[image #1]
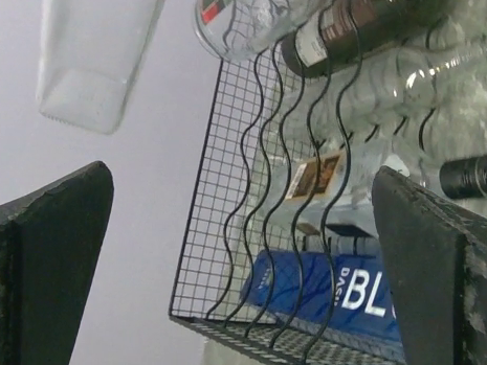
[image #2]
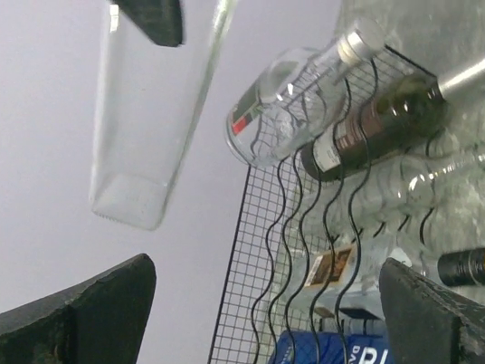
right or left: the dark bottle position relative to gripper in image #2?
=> Right.
